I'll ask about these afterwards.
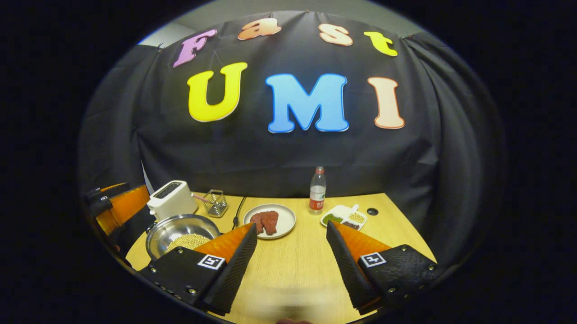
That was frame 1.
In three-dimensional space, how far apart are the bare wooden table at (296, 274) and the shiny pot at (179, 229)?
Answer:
0.422 metres
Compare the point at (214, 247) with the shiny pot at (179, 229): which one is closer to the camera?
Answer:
the point at (214, 247)
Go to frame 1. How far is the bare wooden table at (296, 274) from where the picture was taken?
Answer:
0.297 metres
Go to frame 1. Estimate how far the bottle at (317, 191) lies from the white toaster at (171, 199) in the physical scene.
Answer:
0.568 metres
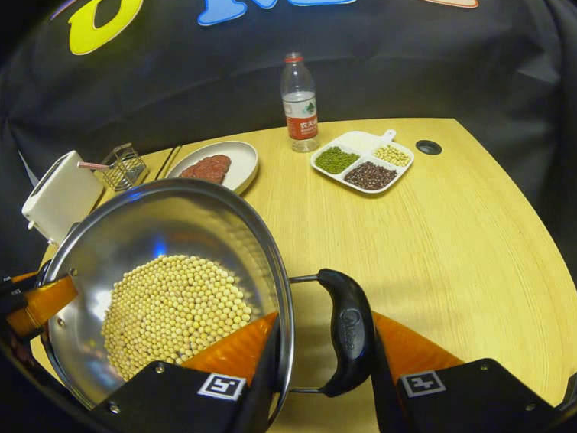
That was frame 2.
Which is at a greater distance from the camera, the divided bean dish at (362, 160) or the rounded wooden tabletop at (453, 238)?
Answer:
the divided bean dish
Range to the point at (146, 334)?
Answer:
0.166 metres
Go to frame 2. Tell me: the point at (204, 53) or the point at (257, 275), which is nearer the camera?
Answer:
the point at (257, 275)
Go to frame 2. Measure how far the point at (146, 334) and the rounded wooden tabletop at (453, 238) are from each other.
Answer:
0.378 metres
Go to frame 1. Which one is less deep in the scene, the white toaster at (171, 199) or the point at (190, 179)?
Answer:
the white toaster at (171, 199)
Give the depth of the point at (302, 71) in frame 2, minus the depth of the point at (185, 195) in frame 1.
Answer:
-0.130 metres
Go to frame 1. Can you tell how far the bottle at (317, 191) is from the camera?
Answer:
0.532 metres
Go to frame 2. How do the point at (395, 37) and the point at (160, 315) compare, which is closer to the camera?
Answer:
the point at (160, 315)
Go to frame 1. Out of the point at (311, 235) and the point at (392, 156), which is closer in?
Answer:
the point at (311, 235)
